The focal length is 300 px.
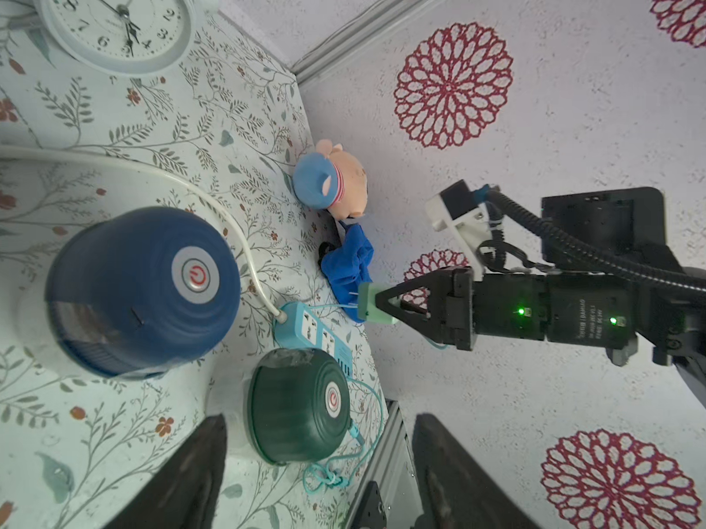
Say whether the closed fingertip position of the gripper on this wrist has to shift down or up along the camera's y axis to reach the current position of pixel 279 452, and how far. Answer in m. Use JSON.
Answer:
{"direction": "down", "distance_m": 0.084}

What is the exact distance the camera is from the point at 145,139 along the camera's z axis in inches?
10.30

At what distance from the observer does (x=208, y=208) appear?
30.9 cm

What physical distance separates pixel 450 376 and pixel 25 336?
0.651 metres

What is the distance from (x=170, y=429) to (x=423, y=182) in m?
0.567

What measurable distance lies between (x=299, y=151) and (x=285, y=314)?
29.3cm

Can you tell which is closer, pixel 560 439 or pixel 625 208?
pixel 625 208

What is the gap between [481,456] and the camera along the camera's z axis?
24.96 inches

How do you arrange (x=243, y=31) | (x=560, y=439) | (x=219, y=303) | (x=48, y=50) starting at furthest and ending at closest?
1. (x=560, y=439)
2. (x=243, y=31)
3. (x=48, y=50)
4. (x=219, y=303)

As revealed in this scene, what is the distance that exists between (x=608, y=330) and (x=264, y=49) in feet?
2.002

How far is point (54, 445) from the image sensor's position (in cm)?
16.2

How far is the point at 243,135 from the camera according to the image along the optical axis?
0.397 metres

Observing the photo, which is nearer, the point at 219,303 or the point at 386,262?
the point at 219,303

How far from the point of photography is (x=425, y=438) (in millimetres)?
93

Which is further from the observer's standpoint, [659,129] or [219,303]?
[659,129]

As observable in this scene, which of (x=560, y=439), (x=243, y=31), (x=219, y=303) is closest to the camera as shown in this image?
(x=219, y=303)

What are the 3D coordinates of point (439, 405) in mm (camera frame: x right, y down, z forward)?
(182, 284, 657)

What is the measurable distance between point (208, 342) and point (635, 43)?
708mm

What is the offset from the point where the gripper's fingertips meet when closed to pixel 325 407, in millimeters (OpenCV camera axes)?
(-14, 55, 136)

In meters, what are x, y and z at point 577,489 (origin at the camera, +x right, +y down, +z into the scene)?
(0.404, 0.381, 0.579)

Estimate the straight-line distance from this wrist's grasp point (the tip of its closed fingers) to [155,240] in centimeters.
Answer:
11.5

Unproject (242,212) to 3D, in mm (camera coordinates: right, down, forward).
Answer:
(-139, -61, 359)

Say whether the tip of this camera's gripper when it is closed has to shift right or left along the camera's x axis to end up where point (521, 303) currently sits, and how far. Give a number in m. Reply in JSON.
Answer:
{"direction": "right", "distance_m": 0.160}

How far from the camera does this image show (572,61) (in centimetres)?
52.1

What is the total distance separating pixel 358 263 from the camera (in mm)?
490

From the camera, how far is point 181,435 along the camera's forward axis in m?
0.230

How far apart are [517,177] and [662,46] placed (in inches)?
9.45
